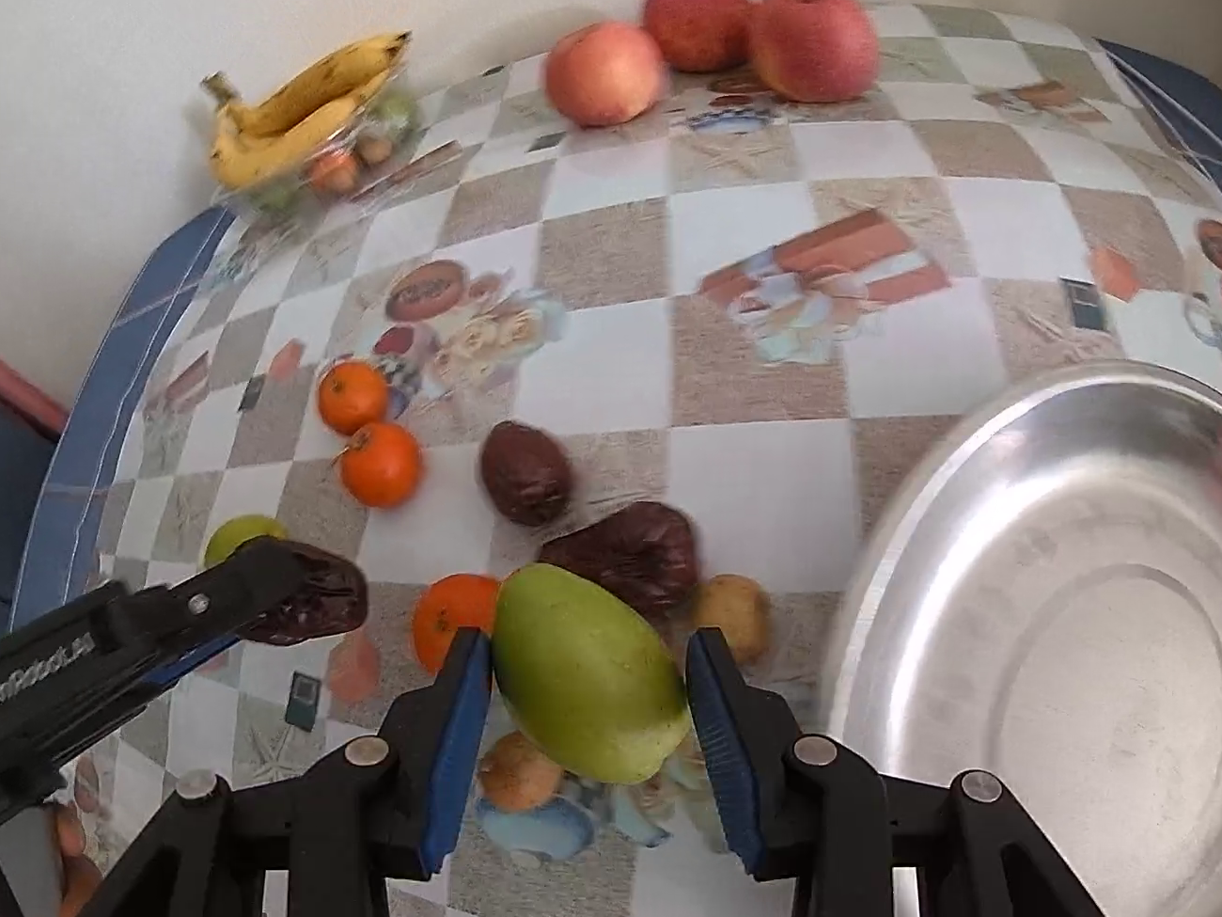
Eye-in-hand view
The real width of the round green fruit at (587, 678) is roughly 3cm.
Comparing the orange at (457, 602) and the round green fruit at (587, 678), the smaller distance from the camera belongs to the round green fruit.
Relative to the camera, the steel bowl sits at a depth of 14cm.
